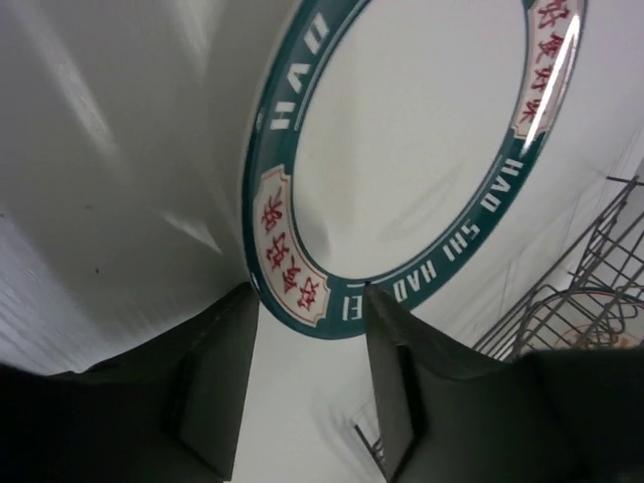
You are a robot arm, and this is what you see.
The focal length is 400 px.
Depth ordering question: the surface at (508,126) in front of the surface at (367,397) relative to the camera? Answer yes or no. Yes
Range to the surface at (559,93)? Approx. 8.2 in
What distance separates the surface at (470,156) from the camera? Approx. 7.7 in
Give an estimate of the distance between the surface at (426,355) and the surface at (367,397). Approx. 8.8 in
